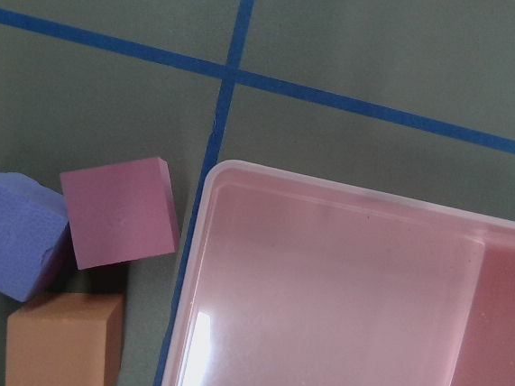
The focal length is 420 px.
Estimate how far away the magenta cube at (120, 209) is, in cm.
24.7
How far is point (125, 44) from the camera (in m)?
0.295
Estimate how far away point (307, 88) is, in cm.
30.8
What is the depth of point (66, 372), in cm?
25.2
